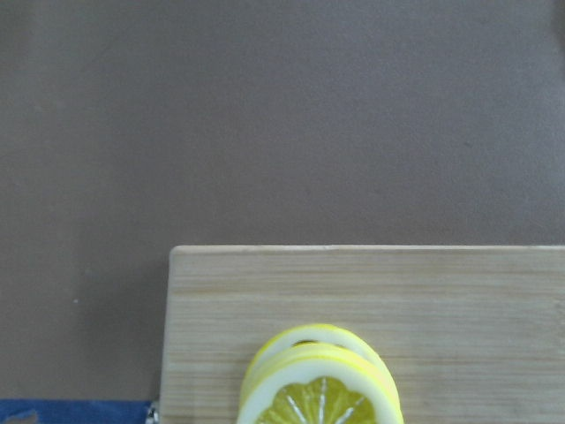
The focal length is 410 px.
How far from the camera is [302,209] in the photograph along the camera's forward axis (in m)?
0.189

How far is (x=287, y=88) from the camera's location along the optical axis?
0.201 meters

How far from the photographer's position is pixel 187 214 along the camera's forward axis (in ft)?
0.630

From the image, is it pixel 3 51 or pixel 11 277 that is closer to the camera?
pixel 11 277

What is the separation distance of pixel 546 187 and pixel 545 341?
0.225ft

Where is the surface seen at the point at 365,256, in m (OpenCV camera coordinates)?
(0.033, 0.019, 0.167)

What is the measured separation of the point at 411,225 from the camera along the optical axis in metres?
0.184

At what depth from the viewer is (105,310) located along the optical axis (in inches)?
7.32

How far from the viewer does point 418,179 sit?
188 millimetres

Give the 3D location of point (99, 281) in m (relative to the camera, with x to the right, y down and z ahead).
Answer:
(-0.085, 0.033, 0.189)

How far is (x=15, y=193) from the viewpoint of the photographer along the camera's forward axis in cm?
19.9

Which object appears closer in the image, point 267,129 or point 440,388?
point 440,388

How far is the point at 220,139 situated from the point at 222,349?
0.097 meters

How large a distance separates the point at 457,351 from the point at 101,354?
151 mm

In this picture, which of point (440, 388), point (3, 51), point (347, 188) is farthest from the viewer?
point (3, 51)

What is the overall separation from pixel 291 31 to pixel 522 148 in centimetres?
12.4

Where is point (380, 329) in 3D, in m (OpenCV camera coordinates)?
(0.038, 0.047, 0.162)

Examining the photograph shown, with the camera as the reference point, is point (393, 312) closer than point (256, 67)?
Yes

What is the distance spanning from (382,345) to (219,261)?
0.074m

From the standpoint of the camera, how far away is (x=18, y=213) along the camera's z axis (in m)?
0.197

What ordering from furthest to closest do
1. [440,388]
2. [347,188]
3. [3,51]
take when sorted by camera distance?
[3,51], [347,188], [440,388]

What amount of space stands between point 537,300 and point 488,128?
3.16 inches

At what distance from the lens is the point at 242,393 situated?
0.493 feet
